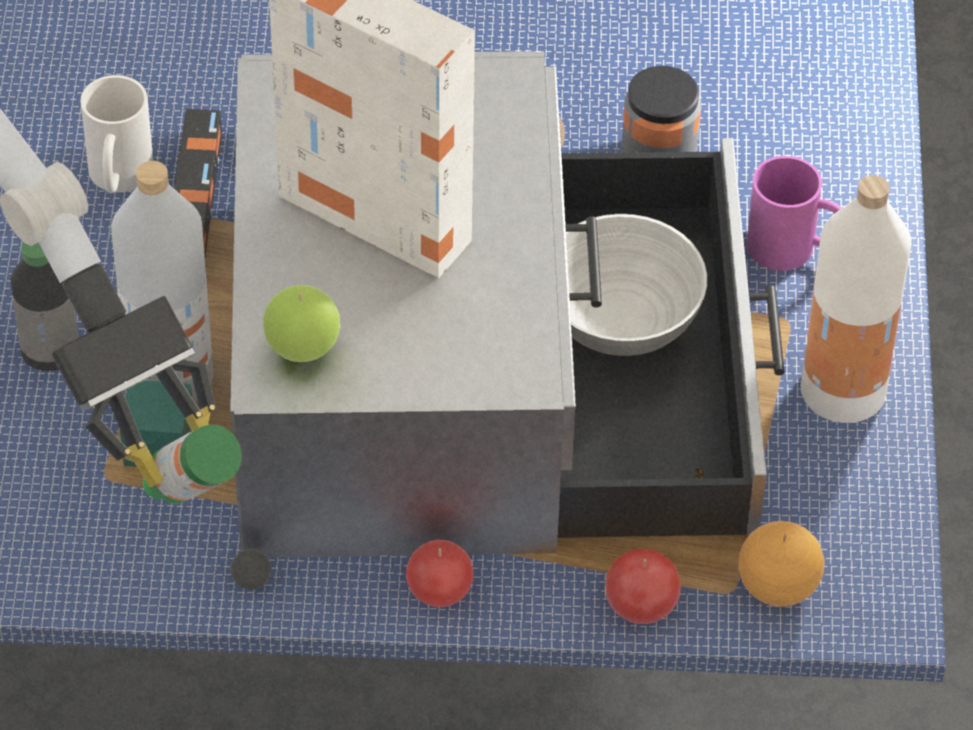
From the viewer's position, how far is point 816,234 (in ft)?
12.15

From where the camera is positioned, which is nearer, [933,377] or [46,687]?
[46,687]

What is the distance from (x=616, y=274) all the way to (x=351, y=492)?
446 millimetres

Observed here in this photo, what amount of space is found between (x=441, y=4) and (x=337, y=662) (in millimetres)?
914

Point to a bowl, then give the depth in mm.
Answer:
(635, 285), 3632 mm

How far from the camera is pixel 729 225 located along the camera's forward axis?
11.716 ft

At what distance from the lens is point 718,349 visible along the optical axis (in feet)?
11.78

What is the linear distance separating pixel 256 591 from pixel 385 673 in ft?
3.20

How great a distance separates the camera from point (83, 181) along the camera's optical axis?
373.7cm

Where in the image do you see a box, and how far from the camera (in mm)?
[377, 122], 3240 mm

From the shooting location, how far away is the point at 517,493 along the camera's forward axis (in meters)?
3.36

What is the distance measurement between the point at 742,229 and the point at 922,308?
213 millimetres

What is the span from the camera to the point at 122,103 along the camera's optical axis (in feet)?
12.19

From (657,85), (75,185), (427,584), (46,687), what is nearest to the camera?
(75,185)

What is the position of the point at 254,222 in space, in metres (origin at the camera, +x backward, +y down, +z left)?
(-3.398, -0.139, 0.226)

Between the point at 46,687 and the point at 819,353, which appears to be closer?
the point at 819,353

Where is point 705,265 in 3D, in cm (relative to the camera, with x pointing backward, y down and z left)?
(-366.0, -10.4, -22.9)

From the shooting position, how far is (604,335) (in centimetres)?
359.3

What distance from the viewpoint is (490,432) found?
10.769 feet
